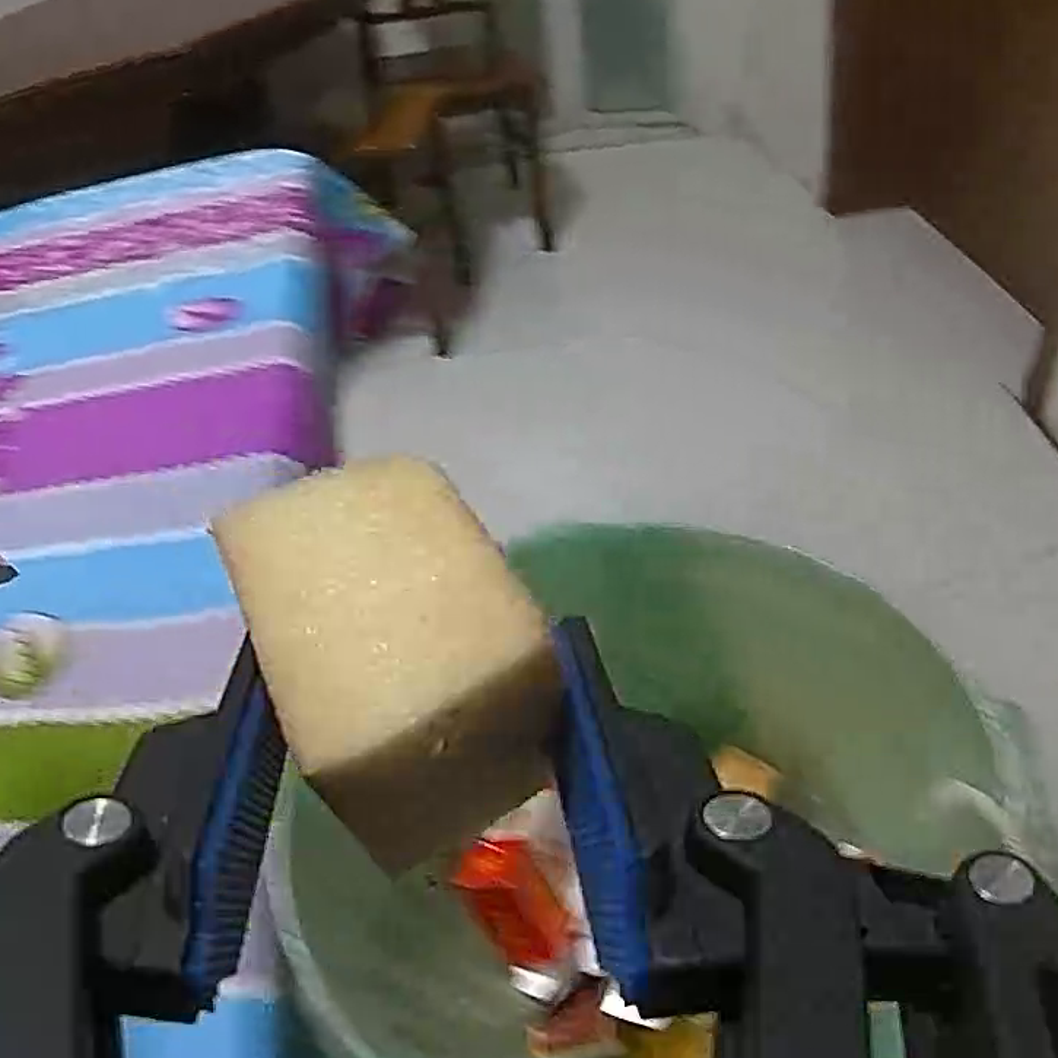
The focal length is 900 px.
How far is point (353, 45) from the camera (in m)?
2.009
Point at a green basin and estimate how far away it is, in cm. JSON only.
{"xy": [743, 641], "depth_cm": 32.7}
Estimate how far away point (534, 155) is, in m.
1.816
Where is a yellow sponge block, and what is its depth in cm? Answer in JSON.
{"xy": [410, 667], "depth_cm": 9.0}
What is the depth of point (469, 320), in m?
1.728
